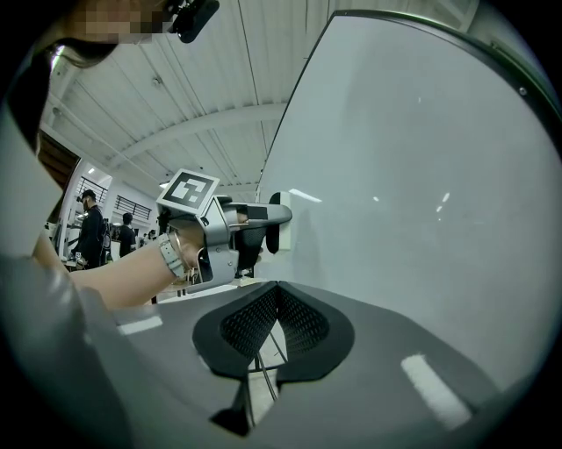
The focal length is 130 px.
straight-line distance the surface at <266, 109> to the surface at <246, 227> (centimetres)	164.5
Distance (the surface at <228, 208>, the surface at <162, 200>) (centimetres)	8.6
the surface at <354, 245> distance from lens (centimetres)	14.0
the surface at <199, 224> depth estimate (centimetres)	13.6
